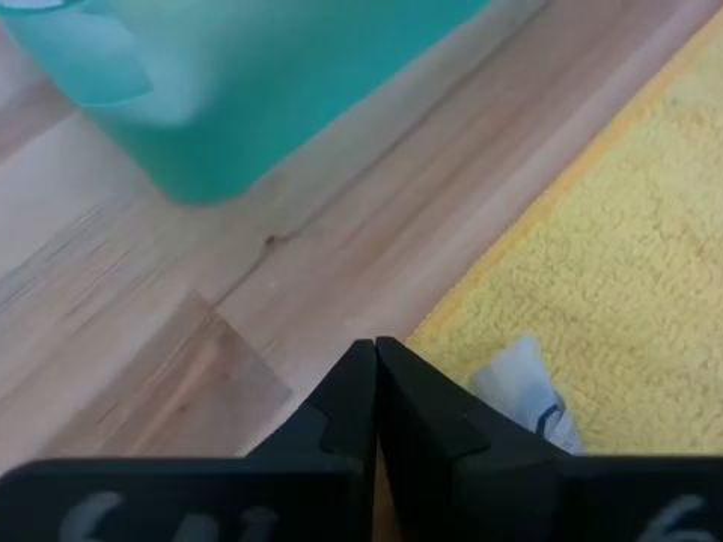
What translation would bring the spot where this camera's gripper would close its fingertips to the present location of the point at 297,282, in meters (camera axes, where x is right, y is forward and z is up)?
(-0.018, 0.013, 0.018)

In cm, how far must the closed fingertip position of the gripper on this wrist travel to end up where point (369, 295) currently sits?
1.7

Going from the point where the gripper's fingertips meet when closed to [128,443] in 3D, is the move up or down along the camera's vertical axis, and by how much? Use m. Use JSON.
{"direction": "down", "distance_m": 0.020}

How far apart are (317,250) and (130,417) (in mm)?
61

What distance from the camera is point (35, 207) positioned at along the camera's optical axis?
0.467 feet

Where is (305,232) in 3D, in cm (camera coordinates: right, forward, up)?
(-1.5, 12.9, 1.0)

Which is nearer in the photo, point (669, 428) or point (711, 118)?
point (669, 428)

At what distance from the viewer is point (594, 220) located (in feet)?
0.403

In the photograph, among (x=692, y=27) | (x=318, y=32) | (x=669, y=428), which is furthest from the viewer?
(x=692, y=27)

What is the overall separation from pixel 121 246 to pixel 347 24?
0.086 metres

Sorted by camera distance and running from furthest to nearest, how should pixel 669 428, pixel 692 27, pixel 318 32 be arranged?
1. pixel 692 27
2. pixel 318 32
3. pixel 669 428

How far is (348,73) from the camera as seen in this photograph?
0.138m

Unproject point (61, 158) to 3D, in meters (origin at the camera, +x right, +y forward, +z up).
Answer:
(-0.097, 0.150, 0.036)

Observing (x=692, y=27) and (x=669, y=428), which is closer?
(x=669, y=428)

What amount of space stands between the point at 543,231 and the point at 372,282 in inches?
1.71

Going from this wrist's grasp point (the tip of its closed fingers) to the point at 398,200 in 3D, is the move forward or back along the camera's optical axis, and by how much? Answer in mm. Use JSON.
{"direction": "forward", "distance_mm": 21}

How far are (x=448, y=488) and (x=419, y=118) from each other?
108 millimetres

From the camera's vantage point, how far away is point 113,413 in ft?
0.368

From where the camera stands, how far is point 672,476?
0.036 m

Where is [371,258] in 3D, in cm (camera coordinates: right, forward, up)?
(0.2, 12.4, 0.3)

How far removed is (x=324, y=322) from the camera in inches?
4.63

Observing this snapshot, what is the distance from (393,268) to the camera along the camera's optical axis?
0.401 feet

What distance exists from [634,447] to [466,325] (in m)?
0.041

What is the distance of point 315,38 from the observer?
0.401ft

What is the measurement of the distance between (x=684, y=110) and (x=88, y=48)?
14.4 centimetres

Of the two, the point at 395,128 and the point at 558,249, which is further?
the point at 395,128

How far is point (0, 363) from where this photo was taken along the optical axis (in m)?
0.121
